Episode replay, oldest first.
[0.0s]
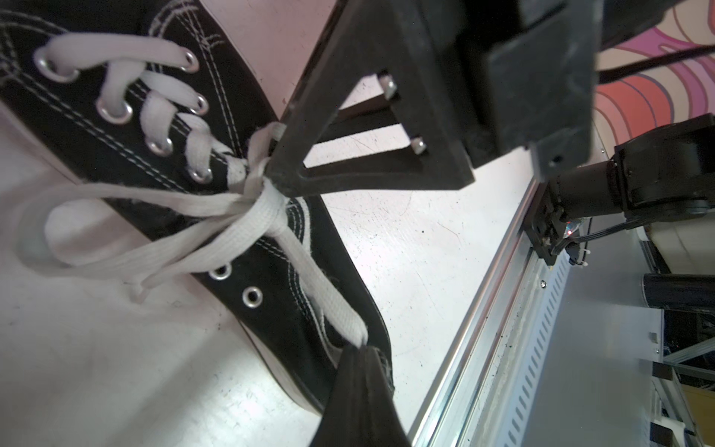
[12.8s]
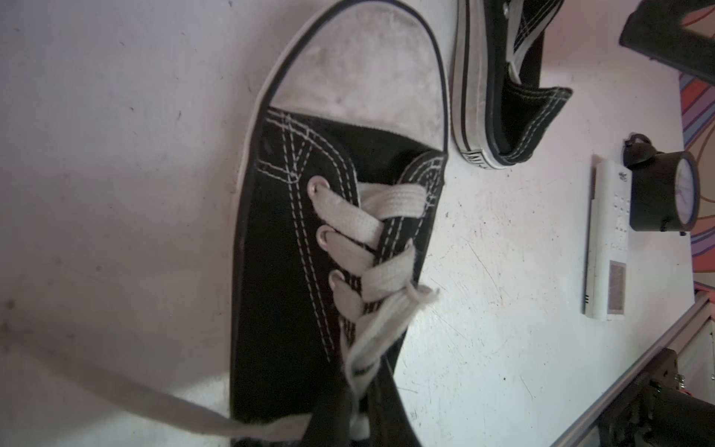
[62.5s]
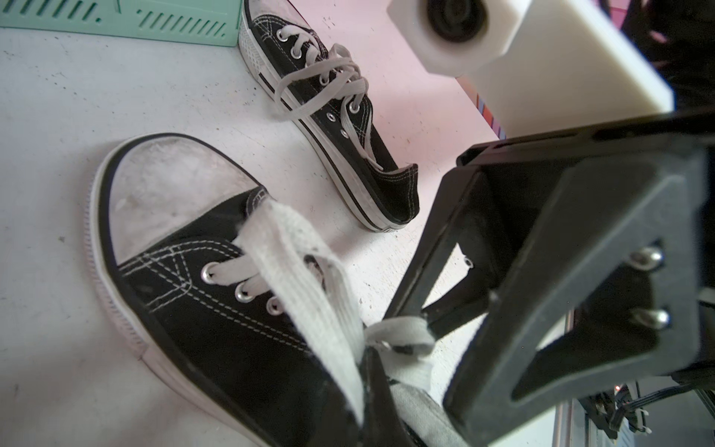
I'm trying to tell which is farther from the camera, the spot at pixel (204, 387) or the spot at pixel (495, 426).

When the spot at pixel (204, 387) and the spot at pixel (495, 426) are compared by camera distance, the farther is the spot at pixel (204, 387).

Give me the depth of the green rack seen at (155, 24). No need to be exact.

The range from the camera to the green rack seen at (155, 24) is 178 millimeters.

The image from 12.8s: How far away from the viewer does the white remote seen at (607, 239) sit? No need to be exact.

From the look of it, the white remote seen at (607, 239) is 249 millimeters from the camera.

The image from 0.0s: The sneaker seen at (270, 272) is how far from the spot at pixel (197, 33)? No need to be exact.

The spot at pixel (197, 33) and the sneaker seen at (270, 272) are 104 millimeters apart.

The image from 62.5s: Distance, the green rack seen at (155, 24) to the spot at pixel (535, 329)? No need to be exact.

Measured point to point, the green rack seen at (155, 24) and the spot at pixel (535, 329) are 274 millimeters apart.

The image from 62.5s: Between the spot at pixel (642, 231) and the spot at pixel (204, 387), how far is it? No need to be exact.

Between the spot at pixel (204, 387) and the spot at pixel (642, 231), the distance is 159 millimeters.

